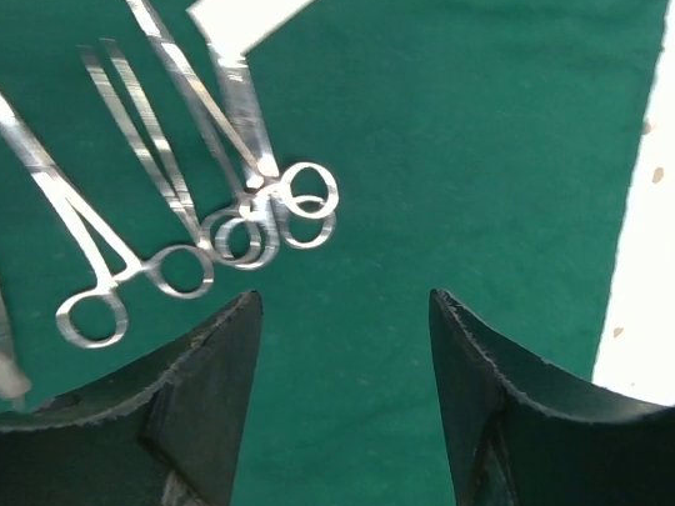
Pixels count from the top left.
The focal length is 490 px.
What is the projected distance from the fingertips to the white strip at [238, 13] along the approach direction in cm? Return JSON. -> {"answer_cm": 11.5}
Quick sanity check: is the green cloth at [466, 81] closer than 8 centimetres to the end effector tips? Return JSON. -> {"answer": false}
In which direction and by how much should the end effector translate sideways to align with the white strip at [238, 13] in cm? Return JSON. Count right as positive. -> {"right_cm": -4.6}
